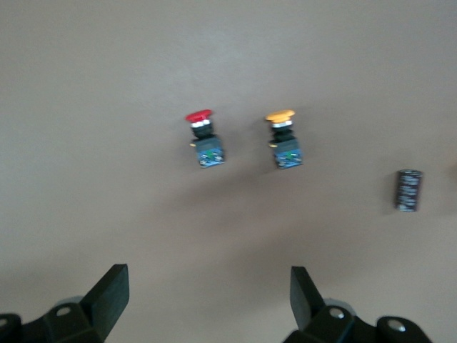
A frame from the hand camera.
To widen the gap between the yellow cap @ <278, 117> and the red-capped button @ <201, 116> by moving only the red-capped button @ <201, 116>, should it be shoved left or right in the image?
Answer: left
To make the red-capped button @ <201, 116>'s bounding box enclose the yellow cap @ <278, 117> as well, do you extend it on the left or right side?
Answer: right
